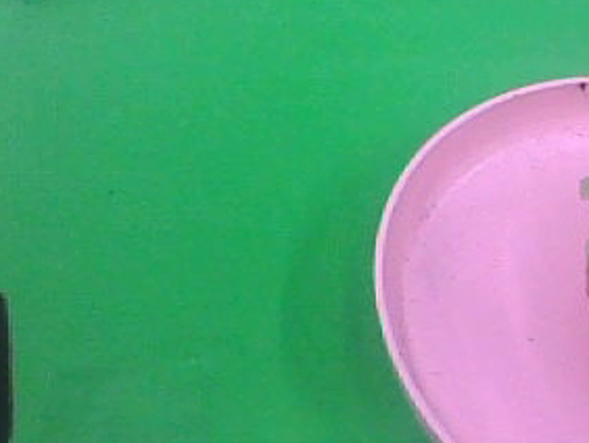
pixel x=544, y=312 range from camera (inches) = 16.1
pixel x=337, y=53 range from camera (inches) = 19.6
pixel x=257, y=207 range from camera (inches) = 17.5
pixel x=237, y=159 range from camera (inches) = 18.1
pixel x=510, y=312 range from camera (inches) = 16.1
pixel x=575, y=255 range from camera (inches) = 16.7
